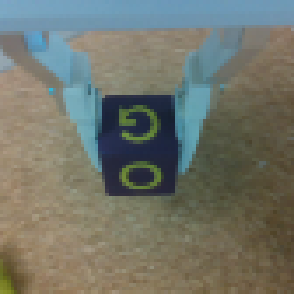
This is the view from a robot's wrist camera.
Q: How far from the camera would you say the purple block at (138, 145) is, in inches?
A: 6.7 in
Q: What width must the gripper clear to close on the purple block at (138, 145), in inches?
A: 1.4 in
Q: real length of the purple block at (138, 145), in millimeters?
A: 53 mm
